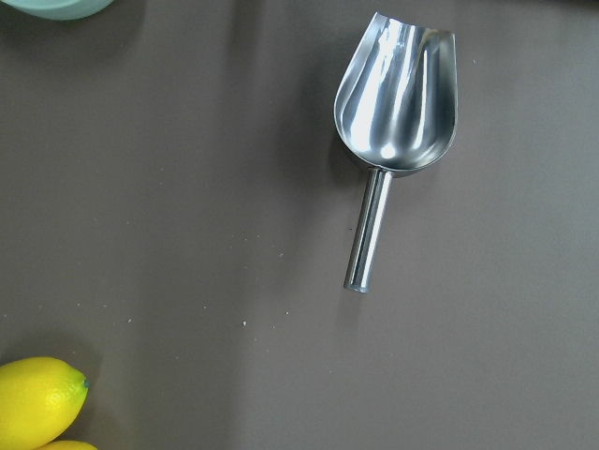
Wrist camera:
The image puts the spot at (21, 188) at a depth of 0.37 metres.
The spot at (51, 322) appears at a camera distance of 0.37 metres.
In camera coordinates, the metal scoop located at (398, 93) has a depth of 0.36 metres.
The range from the camera to the spot at (435, 298) is 0.37 metres.
The spot at (344, 152) lies at roughly 0.35 metres from the camera.
The estimated depth of the spot at (421, 173) from the camera is 0.38 metres.
The distance separating the spot at (91, 363) and the metal scoop located at (398, 93) is roughly 0.34 metres.
